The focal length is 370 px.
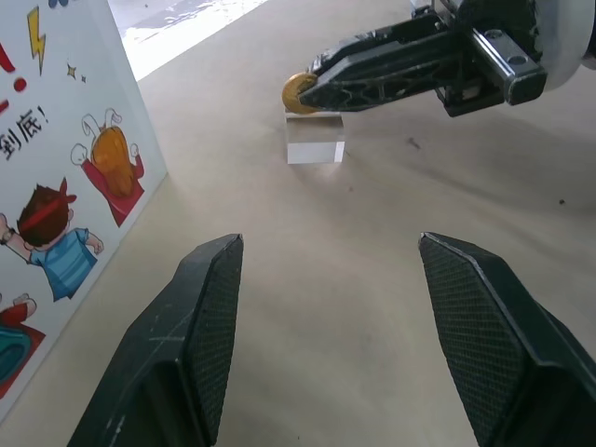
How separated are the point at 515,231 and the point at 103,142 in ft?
0.582

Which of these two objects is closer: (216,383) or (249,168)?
(216,383)

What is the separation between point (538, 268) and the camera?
15.5 centimetres

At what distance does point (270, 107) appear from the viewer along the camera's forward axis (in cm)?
22.1

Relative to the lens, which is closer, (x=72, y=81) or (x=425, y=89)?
(x=72, y=81)

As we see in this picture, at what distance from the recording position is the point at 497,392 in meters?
0.065

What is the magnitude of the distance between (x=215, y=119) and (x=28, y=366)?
15.0 centimetres

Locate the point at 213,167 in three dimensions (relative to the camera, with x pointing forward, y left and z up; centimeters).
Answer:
(19.2, 4.5, 3.0)

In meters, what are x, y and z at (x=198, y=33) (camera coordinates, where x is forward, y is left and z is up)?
(0.273, 0.076, 0.144)

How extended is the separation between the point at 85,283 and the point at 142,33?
0.216 meters

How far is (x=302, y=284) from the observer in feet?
0.493

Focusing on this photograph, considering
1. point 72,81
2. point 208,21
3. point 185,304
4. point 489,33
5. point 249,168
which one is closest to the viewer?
point 185,304

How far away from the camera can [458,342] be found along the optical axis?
80 mm

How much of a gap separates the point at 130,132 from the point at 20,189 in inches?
2.17

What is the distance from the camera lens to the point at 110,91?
0.132m

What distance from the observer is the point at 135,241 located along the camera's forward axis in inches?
6.36

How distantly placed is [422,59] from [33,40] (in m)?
0.139

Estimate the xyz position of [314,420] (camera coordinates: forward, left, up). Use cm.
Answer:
(11.7, -0.5, -6.3)

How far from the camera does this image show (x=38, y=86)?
0.102 m

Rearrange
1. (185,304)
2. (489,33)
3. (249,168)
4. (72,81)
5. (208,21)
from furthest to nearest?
1. (208,21)
2. (249,168)
3. (489,33)
4. (72,81)
5. (185,304)

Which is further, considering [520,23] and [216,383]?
[520,23]

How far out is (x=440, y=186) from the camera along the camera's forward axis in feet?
0.600

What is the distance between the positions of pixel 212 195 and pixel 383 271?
0.292 ft
